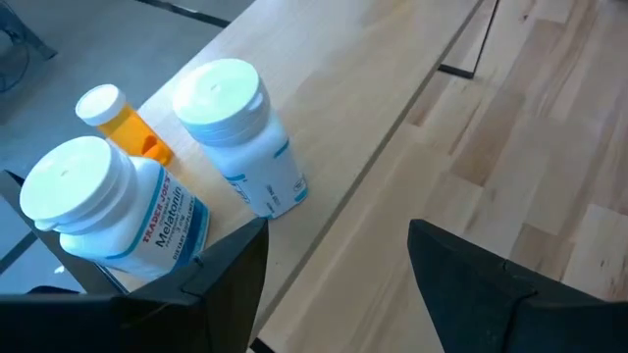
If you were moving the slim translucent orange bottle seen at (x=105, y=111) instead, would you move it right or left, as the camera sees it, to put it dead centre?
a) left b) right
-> b)
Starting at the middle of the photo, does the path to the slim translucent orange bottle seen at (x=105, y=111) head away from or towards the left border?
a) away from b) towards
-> b)
